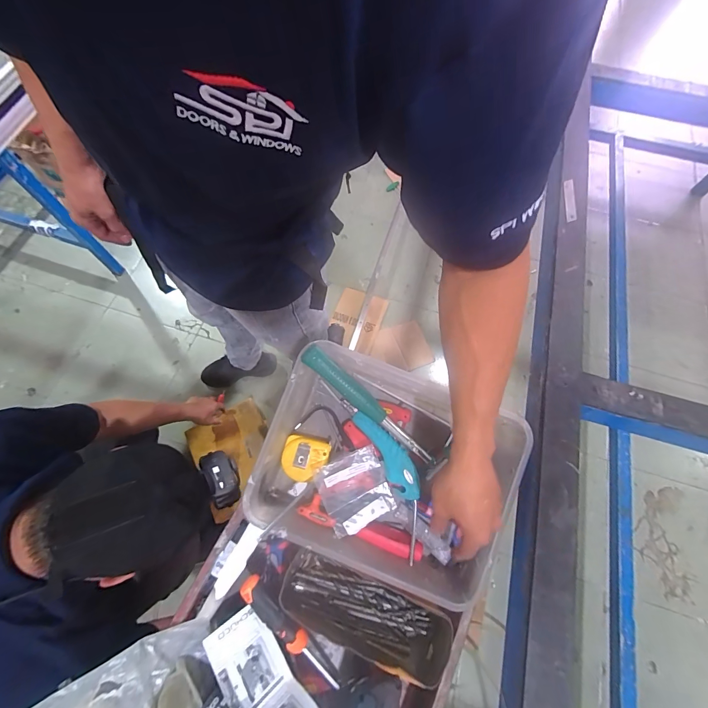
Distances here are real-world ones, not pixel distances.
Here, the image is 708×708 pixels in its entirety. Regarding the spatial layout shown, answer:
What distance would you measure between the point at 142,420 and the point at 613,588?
4.441ft

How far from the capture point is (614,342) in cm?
120.5

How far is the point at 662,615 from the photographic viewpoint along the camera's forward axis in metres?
1.082

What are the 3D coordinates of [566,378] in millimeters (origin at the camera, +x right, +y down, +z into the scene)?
(298, 34, 481)

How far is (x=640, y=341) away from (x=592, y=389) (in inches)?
54.70

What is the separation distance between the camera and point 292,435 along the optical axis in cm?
52.5

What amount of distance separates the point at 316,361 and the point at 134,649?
1.369 feet

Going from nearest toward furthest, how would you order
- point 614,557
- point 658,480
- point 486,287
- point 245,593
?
point 486,287
point 245,593
point 614,557
point 658,480

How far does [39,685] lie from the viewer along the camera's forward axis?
46.7cm

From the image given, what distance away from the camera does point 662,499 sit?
1174 mm

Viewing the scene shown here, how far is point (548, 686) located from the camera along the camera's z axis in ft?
1.166

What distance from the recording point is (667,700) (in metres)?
1.002

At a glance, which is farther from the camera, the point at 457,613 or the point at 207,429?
the point at 207,429

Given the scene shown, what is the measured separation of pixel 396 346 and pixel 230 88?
121.9cm

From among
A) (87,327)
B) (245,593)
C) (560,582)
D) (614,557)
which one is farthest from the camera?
(87,327)

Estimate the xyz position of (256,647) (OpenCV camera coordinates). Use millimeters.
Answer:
(-125, 380, 444)

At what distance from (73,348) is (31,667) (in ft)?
3.886

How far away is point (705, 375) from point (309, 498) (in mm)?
1686

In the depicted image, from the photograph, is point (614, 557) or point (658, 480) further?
point (658, 480)

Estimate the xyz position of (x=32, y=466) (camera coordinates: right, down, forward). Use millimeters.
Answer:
(-510, 179, 545)

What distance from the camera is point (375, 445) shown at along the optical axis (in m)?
0.509

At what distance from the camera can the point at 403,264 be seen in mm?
1512
